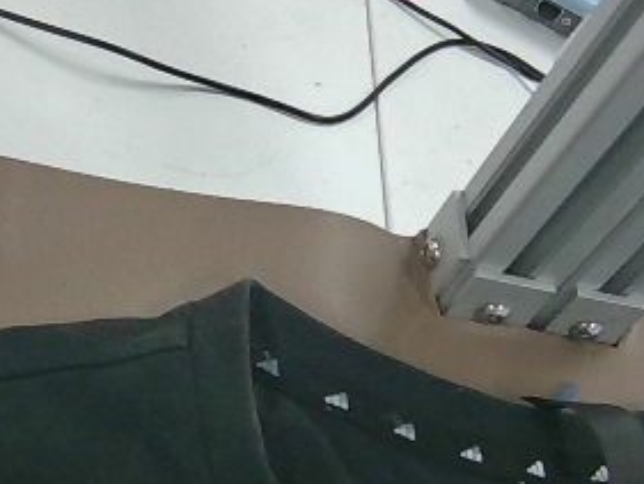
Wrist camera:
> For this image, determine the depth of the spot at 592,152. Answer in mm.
268 millimetres
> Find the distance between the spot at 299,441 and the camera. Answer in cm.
28 centimetres
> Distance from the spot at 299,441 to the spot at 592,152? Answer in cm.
11 centimetres
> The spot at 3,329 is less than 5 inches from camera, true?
no
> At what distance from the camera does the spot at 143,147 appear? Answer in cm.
47 centimetres
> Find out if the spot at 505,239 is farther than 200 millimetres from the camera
yes
